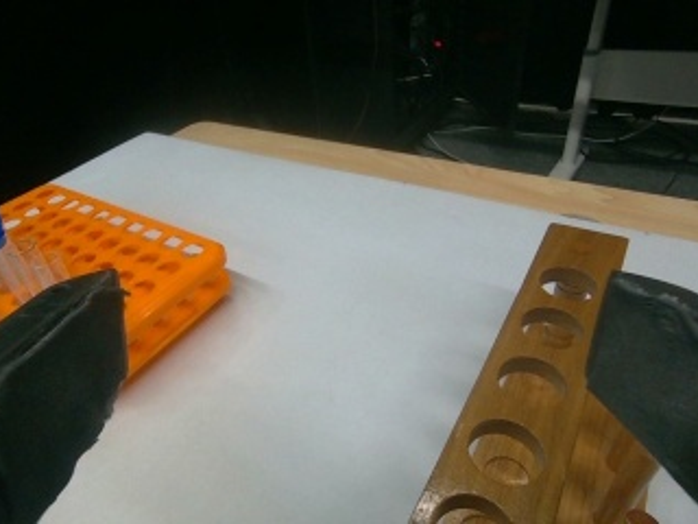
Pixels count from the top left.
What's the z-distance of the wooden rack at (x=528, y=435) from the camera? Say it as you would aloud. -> Sixteen centimetres
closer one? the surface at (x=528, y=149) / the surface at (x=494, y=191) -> The surface at (x=494, y=191)
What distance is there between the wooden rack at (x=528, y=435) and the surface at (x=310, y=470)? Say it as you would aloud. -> Twelve centimetres
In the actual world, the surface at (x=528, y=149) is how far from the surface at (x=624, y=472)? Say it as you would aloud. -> One hundred eighty-two centimetres
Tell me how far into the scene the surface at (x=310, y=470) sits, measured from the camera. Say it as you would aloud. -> Twenty-four centimetres
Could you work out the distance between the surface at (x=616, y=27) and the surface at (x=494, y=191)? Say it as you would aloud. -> One hundred fifty-three centimetres
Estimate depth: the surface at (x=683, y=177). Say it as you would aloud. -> One hundred fifty-eight centimetres
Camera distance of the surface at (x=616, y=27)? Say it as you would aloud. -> One hundred sixty-three centimetres
